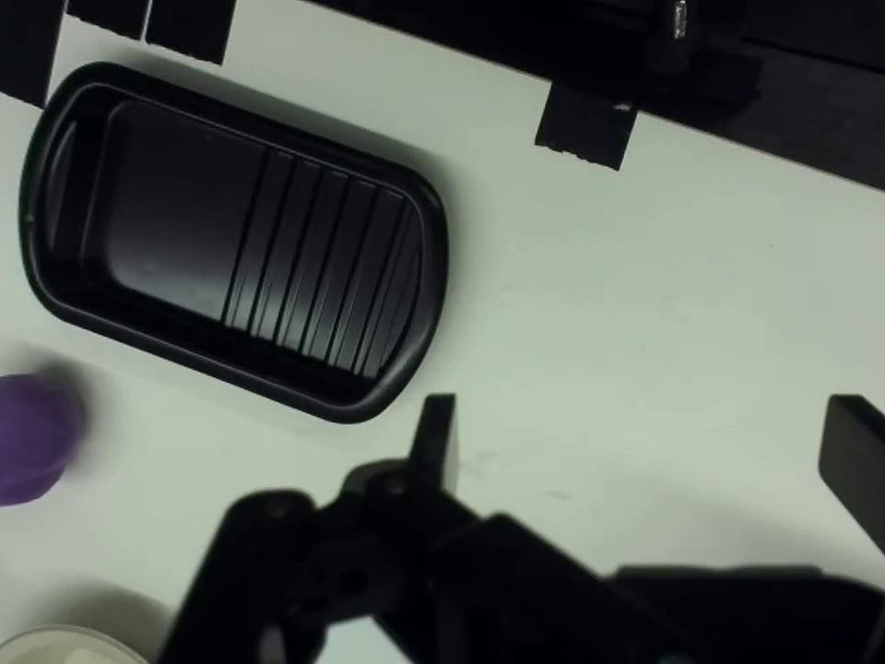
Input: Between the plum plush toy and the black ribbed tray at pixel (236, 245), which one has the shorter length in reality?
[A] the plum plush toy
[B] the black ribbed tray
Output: A
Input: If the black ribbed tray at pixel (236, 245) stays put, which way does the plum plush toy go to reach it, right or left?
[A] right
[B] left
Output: A
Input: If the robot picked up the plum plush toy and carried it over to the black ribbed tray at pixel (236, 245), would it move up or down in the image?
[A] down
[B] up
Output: B
